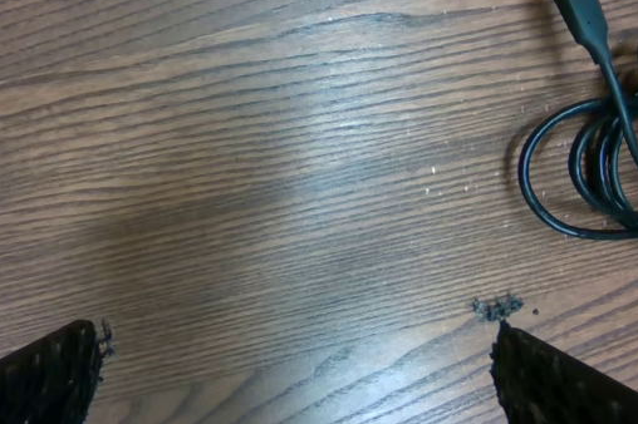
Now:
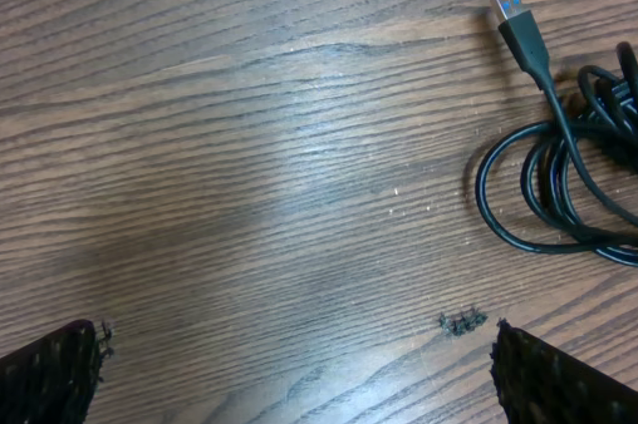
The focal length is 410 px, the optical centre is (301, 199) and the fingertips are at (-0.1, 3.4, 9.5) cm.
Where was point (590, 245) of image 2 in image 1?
out of view
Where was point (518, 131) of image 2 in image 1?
[566, 109]
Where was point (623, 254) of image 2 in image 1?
out of view
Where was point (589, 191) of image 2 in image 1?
out of view
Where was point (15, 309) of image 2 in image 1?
[49, 276]
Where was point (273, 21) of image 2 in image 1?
out of view
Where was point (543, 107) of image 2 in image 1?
[595, 84]
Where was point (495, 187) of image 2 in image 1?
[539, 168]
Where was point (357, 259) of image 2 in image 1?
[390, 238]
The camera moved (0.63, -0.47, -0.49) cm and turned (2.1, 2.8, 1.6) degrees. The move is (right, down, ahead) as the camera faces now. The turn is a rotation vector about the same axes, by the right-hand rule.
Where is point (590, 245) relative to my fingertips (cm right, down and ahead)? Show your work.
Same point in image 1: out of view, so can't triangulate
Depth ≈ 20.6 cm
Right of the camera ≈ 14.7 cm
Down from the camera ≈ 2.3 cm
Offset = (right, down, depth) - fingertips = (14.7, 2.3, 20.6) - (-0.1, 3.4, 9.5) = (14.8, -1.1, 11.1) cm
If I closed now, would that point be between the fingertips? no
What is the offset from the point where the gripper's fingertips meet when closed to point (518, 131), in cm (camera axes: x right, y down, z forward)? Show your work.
Same point in image 1: (566, 109)
Lens distortion: small, but there's too little parallax to triangulate reliably
Depth ≈ 19.7 cm
Right of the camera = (x - centre x) · depth / focal length = (518 - 301) · 19.7 / 410 = 10.4 cm
Down from the camera = (y - centre y) · depth / focal length = (131 - 199) · 19.7 / 410 = -3.3 cm
Offset = (right, down, depth) - fingertips = (10.4, -3.3, 19.7) - (-0.1, 3.4, 9.5) = (10.5, -6.7, 10.2) cm
If I closed now, would that point be between the fingertips? no
